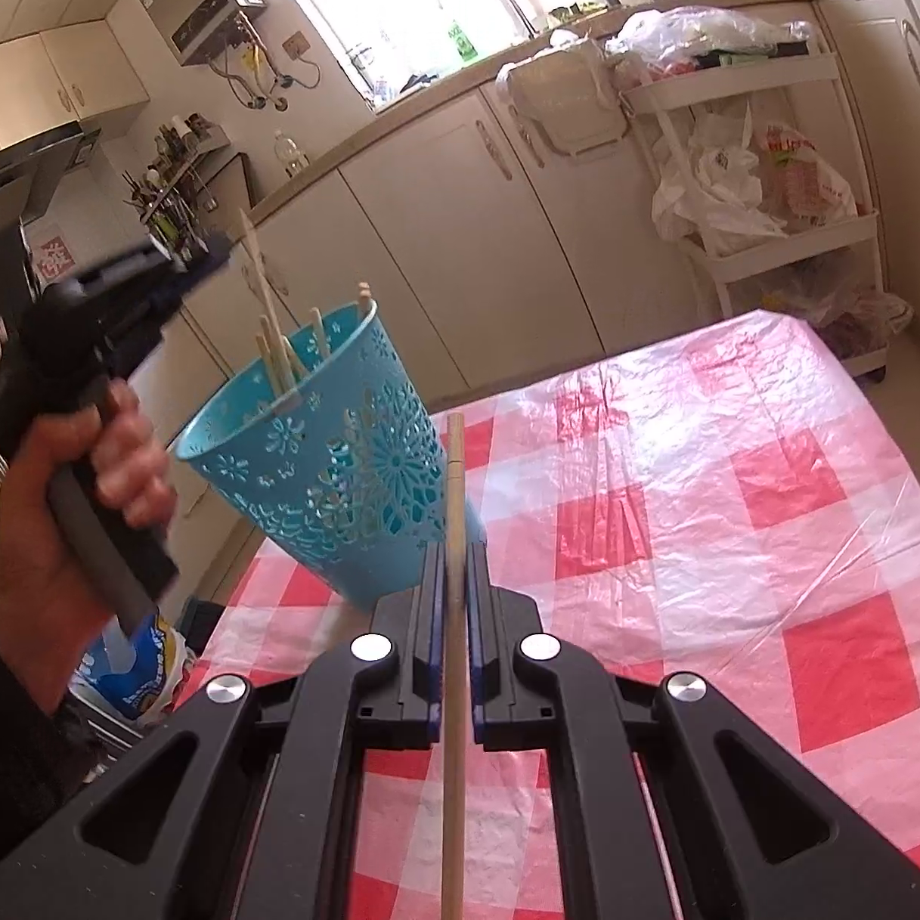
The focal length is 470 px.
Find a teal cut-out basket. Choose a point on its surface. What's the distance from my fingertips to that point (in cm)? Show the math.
Where the fingertips would meet: at (460, 572), depth ≈ 12.9 cm
Teal cut-out basket: at (337, 464), depth ≈ 19.7 cm
Forward = object depth - fingertip depth = 19.7 - 12.9 = 6.8 cm
Right of the fingertips ≈ -5.2 cm
Down from the fingertips ≈ -2.8 cm
Straight-line distance = sqrt(forward^2 + right^2 + down^2) = sqrt(6.8^2 + (-5.2)^2 + (-2.8)^2) = 9.0 cm
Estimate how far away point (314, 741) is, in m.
0.056
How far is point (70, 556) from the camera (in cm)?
14.8
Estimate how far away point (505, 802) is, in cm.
15.5
